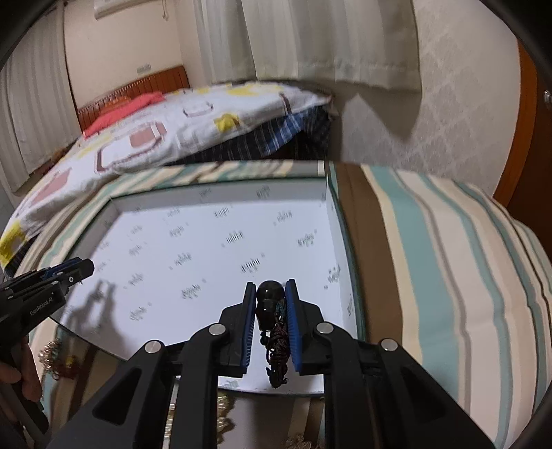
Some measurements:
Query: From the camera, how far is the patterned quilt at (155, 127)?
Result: Around 58.6 centimetres.
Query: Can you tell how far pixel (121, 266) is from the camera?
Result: Around 20.5 centimetres.
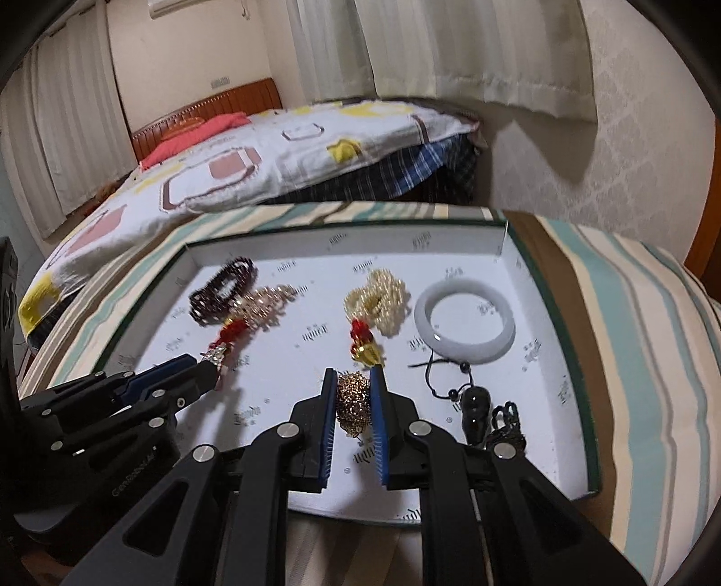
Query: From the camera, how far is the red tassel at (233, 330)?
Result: Around 18.5 centimetres.
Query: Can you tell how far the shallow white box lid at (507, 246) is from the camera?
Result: Around 20.2 centimetres.
